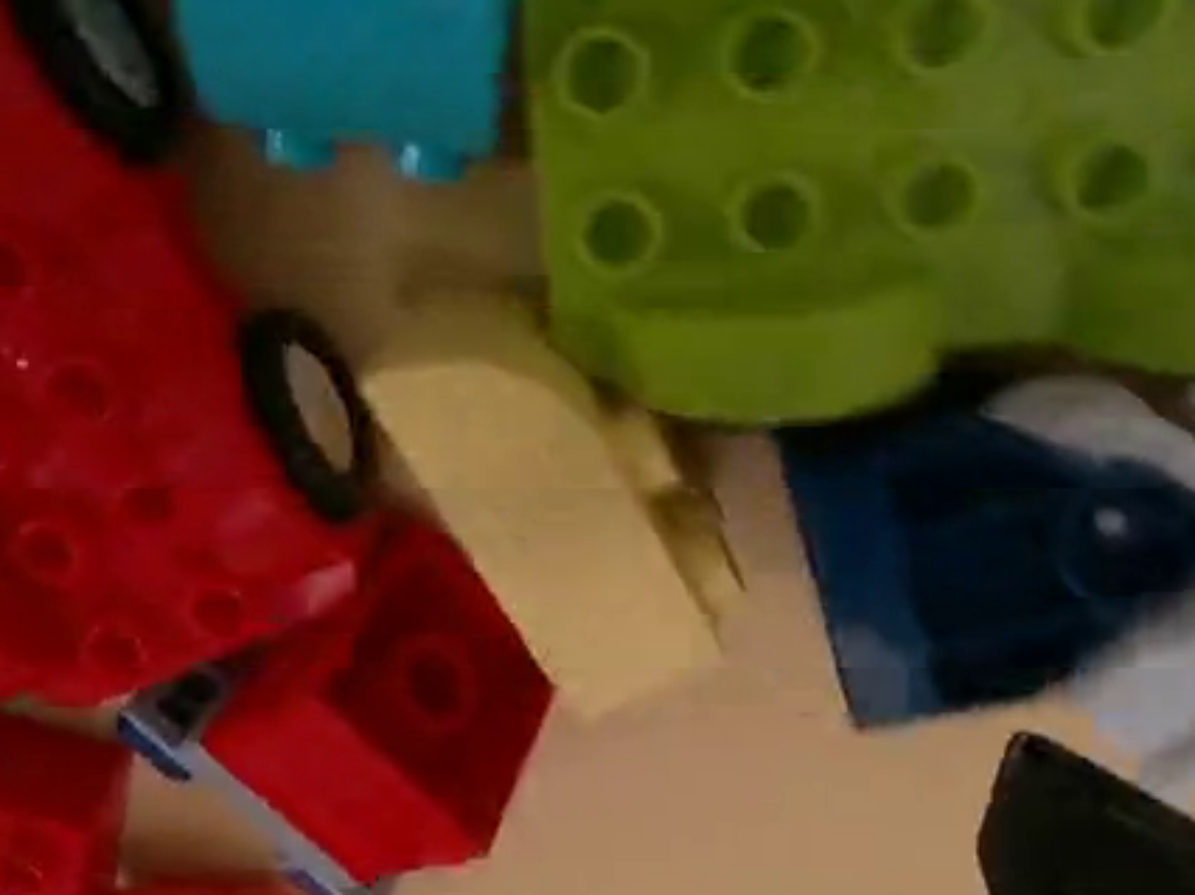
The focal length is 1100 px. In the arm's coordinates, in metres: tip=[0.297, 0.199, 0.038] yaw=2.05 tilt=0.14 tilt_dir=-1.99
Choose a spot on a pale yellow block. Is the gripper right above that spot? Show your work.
Pale yellow block: pixel (539, 512)
Going straight down, the gripper lands at: (473, 619)
Gap right in the picture ≈ 0.007 m
Gap up in the picture ≈ 0.014 m
Picture right, in the arm's axes = (cos(yaw), sin(yaw)) = (cos(2.05), sin(2.05)) = (-0.461, 0.887)
Picture up, in the arm's axes = (-sin(yaw), cos(yaw)) = (-0.887, -0.461)
Move = gap right × picture right + gap up × picture up = 0.007 × (-0.461, 0.887) + 0.014 × (-0.887, -0.461) = (-0.016, 0.000) m
New position = tip + move = (0.297, 0.199) + (-0.016, 0.000) = (0.281, 0.199) m
Length of the move = √((-0.016)² + 0.000²) = 0.016 m
Lined up (within 0.02 m)? 0.016 < 0.02, so yes
